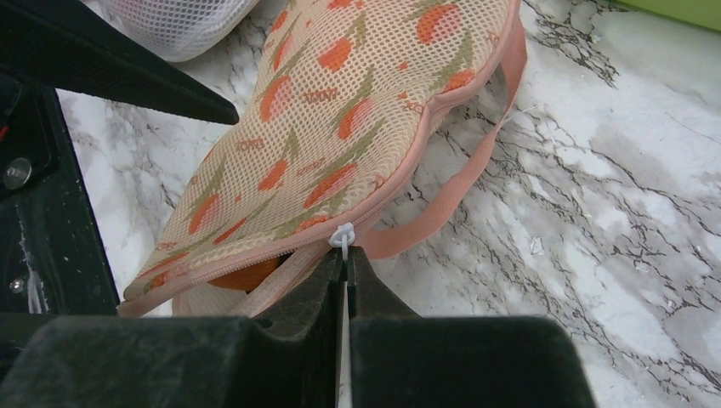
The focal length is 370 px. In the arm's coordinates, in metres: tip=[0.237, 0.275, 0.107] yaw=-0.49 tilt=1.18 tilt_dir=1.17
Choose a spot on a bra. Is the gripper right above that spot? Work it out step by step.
Bra: pixel (246, 277)
Where the gripper would land: (346, 251)
Offset right in the picture ~ -0.048 m
Offset up in the picture ~ -0.008 m
Picture right, in the arm's axes = (cos(yaw), sin(yaw)) = (cos(-0.49), sin(-0.49)) = (0.882, -0.471)
Picture up, in the arm's axes = (-sin(yaw), cos(yaw)) = (0.471, 0.882)
Move = offset right * picture right + offset up * picture up = -0.048 * (0.882, -0.471) + (-0.008) * (0.471, 0.882) = (-0.046, 0.016) m
New position = tip + move = (0.237, 0.275) + (-0.046, 0.016) = (0.191, 0.291) m
Distance to move = sqrt((-0.046)**2 + 0.016**2) = 0.049 m
Lined up (within 0.02 m)? 0.049 >= 0.02, so no
